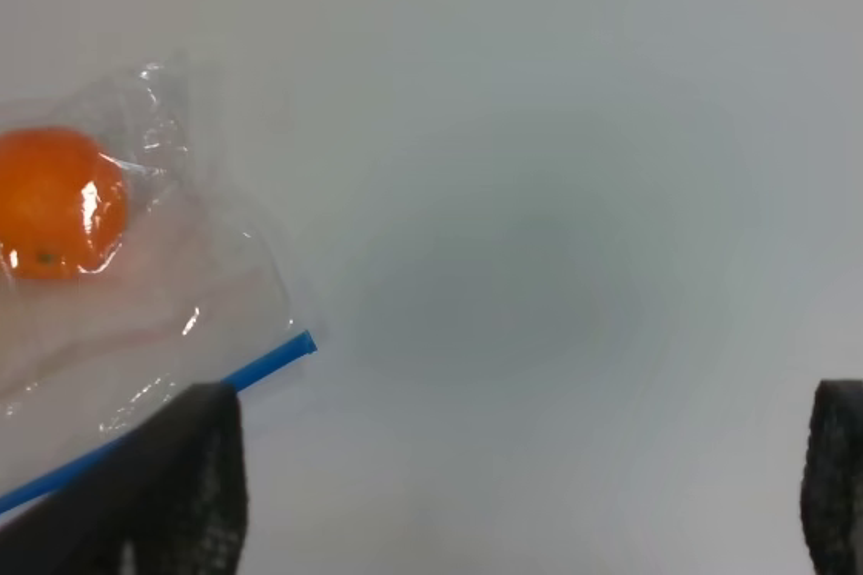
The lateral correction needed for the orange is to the left.
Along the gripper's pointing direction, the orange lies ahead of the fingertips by 33.7 cm.
